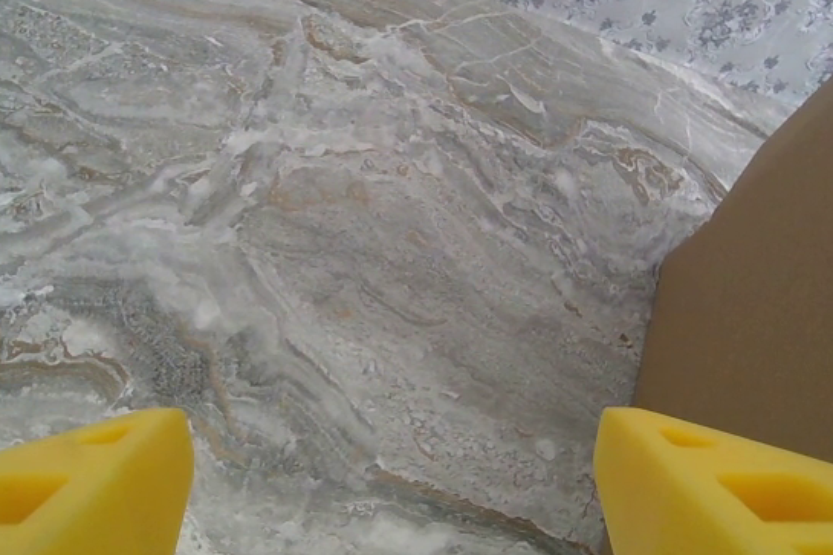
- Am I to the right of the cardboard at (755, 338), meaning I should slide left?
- No
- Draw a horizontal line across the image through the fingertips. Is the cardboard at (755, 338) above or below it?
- In the image, the cardboard at (755, 338) is above the fingertips.
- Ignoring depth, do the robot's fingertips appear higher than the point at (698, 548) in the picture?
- Yes.
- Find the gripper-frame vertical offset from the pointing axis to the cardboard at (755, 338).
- You'd move 7.2 cm down.
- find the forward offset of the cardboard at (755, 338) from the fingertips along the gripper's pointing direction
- Close to 12.2 cm.
